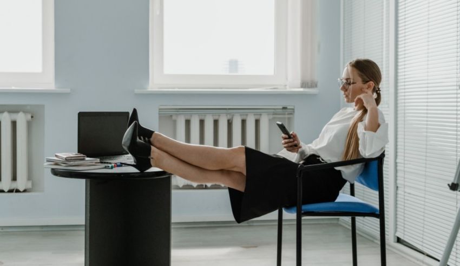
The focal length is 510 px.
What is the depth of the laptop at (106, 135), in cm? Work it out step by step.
Edge pixels: (77, 127), (127, 127)
Real size ~ 24.0 cm
Size in pixels = 127 - 77 = 50 px
Distance from the camera = focal length * real size / size in pixels = 510 * 24.0 / 50 = 244.8 cm
